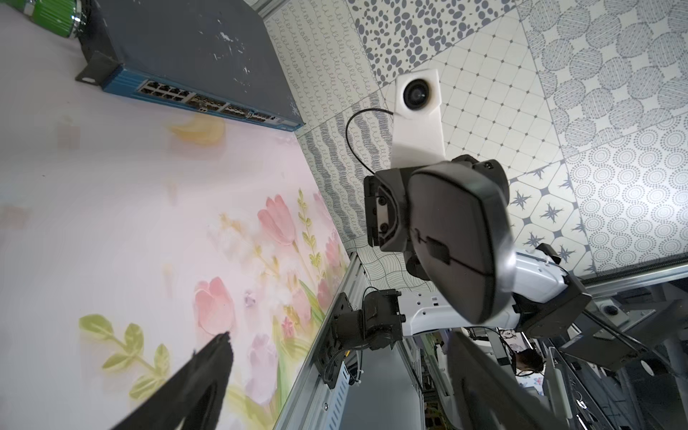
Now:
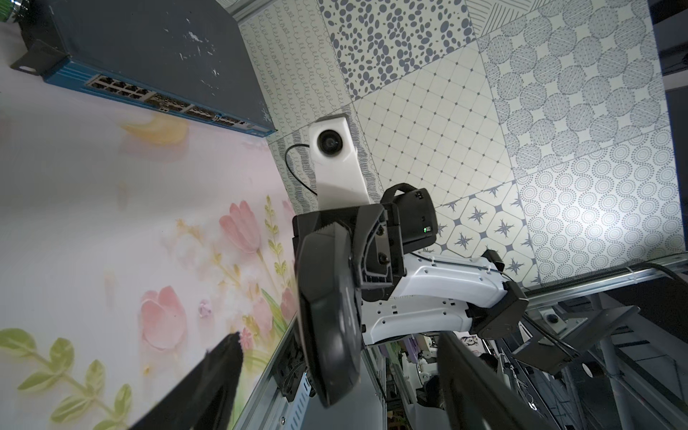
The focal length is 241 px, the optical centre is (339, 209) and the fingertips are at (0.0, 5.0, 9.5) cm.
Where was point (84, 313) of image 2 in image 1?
[148, 301]
